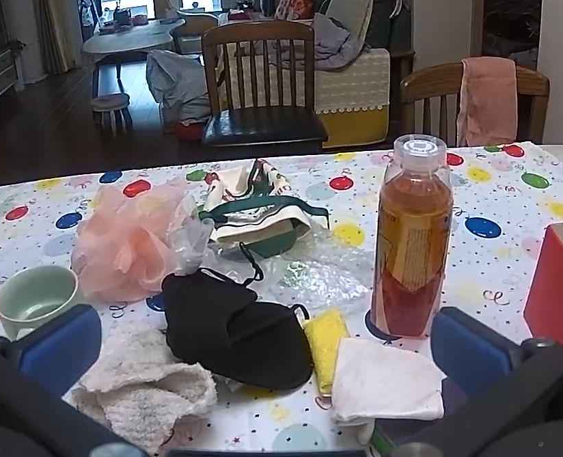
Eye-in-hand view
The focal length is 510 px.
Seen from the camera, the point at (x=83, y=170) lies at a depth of 2.52 meters.
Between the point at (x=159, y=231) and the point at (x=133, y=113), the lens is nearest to the point at (x=159, y=231).
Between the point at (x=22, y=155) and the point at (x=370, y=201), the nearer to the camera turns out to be the point at (x=370, y=201).
